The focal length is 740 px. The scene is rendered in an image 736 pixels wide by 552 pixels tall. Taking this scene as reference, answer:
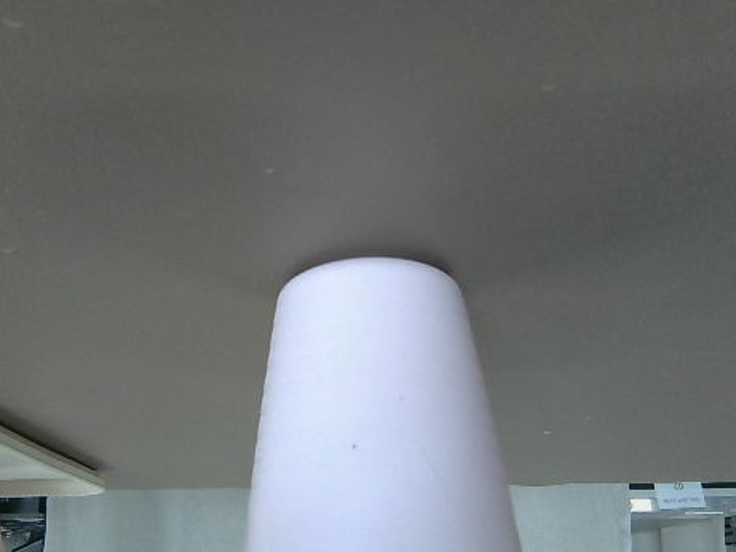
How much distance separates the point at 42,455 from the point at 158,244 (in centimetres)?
29.7

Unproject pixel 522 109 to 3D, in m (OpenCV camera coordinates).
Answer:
(0.031, -0.033, 0.151)

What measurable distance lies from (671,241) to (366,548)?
0.392ft

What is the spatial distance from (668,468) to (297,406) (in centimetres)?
51.6

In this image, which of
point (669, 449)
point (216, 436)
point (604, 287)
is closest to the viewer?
point (604, 287)

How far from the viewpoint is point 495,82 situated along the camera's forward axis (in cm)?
14.2

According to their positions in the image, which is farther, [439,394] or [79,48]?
[439,394]

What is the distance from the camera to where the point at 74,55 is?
0.128 metres

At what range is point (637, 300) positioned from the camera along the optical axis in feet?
0.835

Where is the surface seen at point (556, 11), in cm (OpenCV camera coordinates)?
(3.1, -4.4, 12.6)

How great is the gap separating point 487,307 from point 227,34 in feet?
0.507

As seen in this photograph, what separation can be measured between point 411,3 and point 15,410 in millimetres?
327

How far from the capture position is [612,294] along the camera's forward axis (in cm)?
24.9

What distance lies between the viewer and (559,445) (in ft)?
1.686

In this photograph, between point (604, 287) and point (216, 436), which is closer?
point (604, 287)

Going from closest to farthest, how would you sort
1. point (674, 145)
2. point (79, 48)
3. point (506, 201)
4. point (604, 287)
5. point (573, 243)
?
point (79, 48) < point (674, 145) < point (506, 201) < point (573, 243) < point (604, 287)

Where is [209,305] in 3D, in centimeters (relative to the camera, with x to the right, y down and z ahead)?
(-5.2, 1.0, 24.4)

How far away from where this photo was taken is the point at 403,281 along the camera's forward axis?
20.6 centimetres

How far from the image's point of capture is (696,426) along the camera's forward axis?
18.15 inches

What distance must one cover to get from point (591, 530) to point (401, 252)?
1147 millimetres

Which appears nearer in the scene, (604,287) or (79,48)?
(79,48)

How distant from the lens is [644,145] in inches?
6.53

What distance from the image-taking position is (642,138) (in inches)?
6.40
